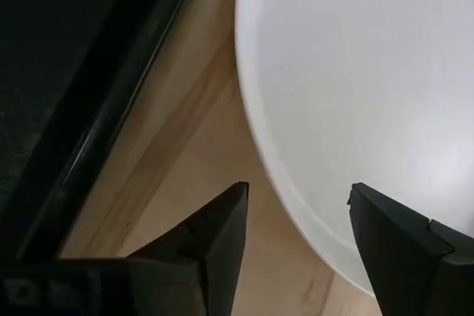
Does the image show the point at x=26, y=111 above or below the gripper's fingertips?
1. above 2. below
1. above
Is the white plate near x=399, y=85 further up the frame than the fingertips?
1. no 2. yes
2. yes
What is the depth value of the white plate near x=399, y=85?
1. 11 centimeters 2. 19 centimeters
2. 19 centimeters
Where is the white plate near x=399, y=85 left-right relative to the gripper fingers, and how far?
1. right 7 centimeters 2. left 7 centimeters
1. right 7 centimeters
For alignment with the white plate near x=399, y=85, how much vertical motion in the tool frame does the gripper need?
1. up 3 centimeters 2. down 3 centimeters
1. up 3 centimeters
